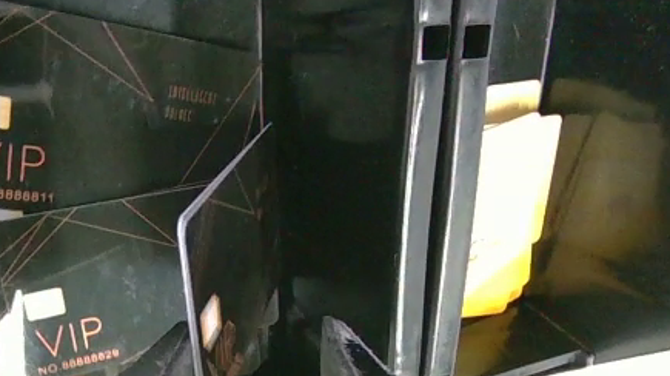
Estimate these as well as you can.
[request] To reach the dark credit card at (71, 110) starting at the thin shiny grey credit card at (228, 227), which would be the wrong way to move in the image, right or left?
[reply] Right
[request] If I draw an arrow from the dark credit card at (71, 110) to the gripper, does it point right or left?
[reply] Right
